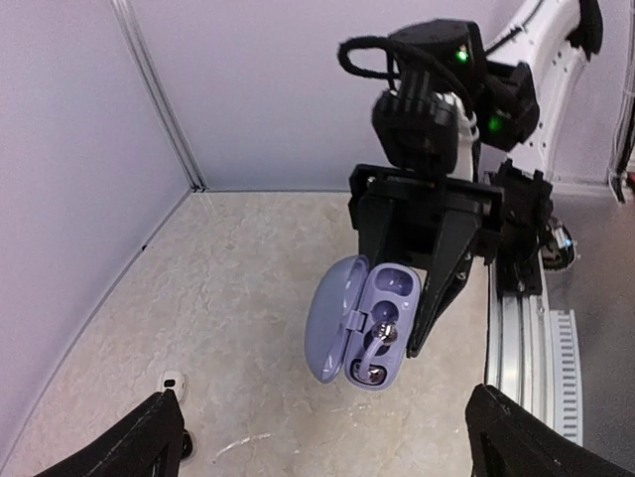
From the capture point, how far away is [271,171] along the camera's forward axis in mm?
841

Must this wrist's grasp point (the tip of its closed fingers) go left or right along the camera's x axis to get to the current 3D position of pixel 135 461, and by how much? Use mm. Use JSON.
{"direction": "left", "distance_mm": 47}

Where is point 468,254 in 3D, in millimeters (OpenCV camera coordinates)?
(86, 9, 188)

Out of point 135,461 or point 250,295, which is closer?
point 135,461

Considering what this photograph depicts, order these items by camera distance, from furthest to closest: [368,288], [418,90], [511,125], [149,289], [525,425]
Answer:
[149,289], [511,125], [368,288], [418,90], [525,425]

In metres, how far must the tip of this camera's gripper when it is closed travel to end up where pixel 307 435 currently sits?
0.335

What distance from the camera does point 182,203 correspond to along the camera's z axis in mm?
865

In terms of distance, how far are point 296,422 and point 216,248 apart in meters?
0.395

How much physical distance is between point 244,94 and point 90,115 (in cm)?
34.4

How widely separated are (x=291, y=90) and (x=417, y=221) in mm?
572

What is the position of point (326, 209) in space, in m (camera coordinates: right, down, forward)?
(0.017, -0.059, 0.692)

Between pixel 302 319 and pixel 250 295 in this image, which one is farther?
pixel 250 295

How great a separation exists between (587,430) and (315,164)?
71.8cm

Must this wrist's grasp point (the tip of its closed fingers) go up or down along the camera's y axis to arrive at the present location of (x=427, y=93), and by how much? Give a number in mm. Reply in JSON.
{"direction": "up", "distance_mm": 110}

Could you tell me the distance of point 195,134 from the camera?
0.829 metres

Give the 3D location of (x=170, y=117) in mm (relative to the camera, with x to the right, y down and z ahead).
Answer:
(-375, -307, 798)

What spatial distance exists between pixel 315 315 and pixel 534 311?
15.87 inches

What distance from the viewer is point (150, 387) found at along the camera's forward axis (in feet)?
1.527

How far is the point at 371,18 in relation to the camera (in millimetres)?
525

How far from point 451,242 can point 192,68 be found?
0.741m

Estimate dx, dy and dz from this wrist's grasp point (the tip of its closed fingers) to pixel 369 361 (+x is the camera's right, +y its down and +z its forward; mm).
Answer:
(22, 5, 60)

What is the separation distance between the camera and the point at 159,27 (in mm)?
636

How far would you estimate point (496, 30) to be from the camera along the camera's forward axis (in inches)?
18.30

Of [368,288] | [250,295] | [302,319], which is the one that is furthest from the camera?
[250,295]

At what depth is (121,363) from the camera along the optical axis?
0.509 metres

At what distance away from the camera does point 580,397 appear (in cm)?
30.9

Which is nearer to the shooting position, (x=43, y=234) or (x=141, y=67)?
(x=43, y=234)
